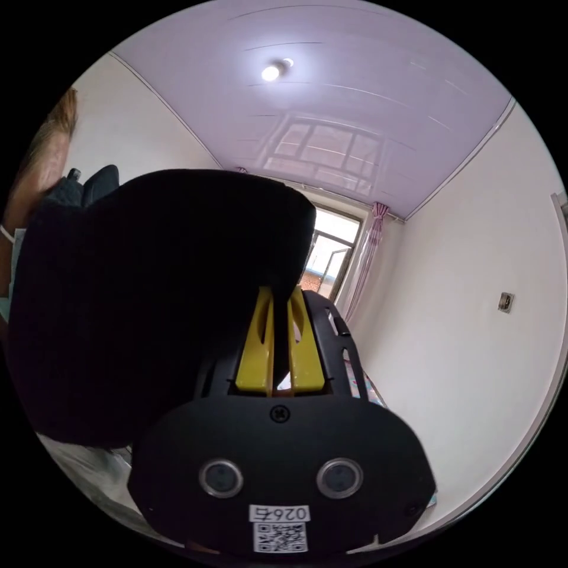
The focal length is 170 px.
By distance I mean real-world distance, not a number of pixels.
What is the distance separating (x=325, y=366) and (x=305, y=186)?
2640 mm

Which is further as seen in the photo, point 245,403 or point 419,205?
point 419,205

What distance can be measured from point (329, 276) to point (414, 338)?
1436 mm

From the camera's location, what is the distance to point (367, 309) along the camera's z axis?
2.102 metres

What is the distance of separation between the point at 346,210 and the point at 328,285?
1.161 metres

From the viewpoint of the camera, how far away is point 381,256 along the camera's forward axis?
2045 mm

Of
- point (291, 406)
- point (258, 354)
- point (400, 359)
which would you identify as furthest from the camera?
point (400, 359)

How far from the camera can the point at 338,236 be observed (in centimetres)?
233.7

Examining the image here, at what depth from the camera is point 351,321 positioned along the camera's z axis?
215.8cm

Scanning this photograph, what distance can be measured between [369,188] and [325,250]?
3.462 feet

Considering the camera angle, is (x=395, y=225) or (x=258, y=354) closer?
(x=258, y=354)

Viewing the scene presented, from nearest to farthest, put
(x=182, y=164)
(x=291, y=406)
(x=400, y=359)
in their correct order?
(x=291, y=406) → (x=400, y=359) → (x=182, y=164)

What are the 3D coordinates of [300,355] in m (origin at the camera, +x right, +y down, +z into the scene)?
(0.006, 0.029, 0.072)

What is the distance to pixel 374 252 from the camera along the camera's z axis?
1990mm

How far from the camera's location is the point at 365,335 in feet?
6.818

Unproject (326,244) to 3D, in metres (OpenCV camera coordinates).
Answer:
(0.576, -0.653, 2.357)

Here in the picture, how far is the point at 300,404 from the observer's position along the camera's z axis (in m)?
0.047

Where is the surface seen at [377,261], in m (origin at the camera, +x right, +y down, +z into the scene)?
(1.220, -0.373, 2.058)

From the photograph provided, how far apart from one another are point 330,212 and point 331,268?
0.854 meters

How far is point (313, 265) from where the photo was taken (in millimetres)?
2394

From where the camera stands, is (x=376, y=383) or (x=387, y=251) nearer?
(x=376, y=383)

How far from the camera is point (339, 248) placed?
2.328 metres

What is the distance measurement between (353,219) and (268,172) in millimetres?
1460
